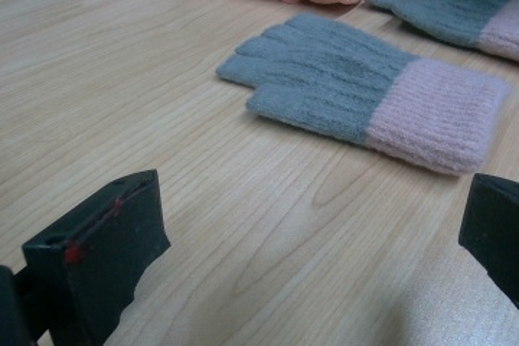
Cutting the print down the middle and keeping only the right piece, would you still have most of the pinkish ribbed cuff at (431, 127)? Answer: yes
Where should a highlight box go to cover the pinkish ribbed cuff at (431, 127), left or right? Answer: right
